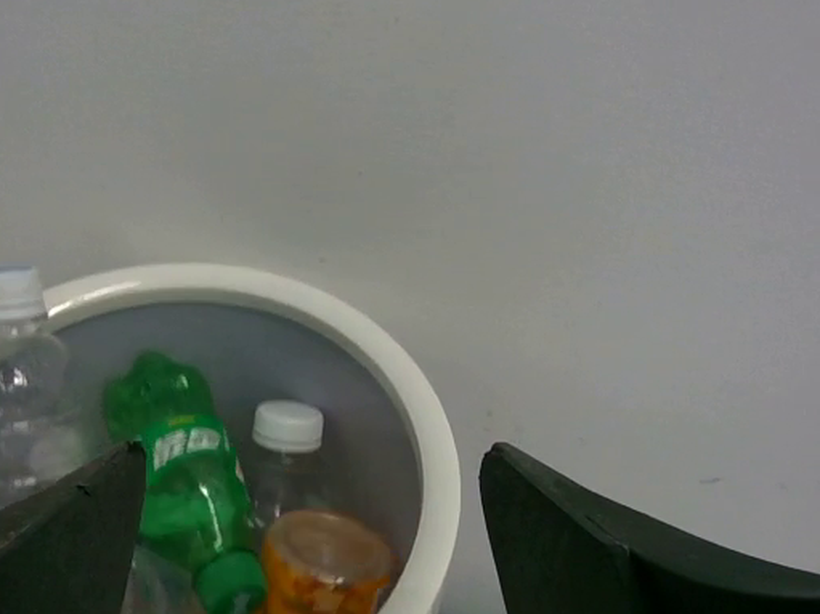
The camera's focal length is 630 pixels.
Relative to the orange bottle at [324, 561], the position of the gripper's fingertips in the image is higher.
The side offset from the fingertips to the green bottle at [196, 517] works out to 5.6 centimeters to the left.
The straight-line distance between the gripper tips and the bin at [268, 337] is 21.4 centimeters.
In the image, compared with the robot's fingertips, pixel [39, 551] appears lower.
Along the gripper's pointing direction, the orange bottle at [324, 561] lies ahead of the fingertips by 4.1 centimeters.
